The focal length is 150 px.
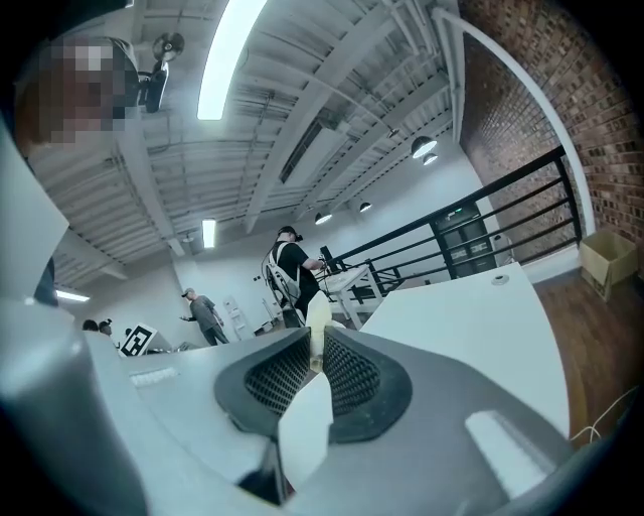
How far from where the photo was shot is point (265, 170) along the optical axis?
2.238m

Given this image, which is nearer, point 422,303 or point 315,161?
point 422,303

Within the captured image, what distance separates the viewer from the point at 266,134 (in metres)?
1.642

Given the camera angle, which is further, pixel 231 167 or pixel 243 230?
pixel 243 230

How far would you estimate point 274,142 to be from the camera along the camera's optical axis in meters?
1.851

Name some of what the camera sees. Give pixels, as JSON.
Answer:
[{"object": "tissue", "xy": [317, 310]}, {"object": "table", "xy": [473, 312]}]

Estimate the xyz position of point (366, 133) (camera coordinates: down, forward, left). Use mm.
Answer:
(-2337, 2437, -903)

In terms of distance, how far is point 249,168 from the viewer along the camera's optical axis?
2101mm

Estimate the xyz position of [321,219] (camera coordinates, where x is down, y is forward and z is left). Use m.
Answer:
(-0.871, 3.779, -0.027)

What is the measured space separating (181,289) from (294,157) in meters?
3.688

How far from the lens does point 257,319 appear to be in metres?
3.559

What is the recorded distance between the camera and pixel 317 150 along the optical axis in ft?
6.700

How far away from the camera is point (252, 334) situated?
3359 mm

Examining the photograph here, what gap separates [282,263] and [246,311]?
2.958m

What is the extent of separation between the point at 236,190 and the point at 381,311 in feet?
9.547

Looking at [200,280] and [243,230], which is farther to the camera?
[243,230]

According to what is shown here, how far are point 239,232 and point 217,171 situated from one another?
7.342 feet

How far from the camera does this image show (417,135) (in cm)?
286.5
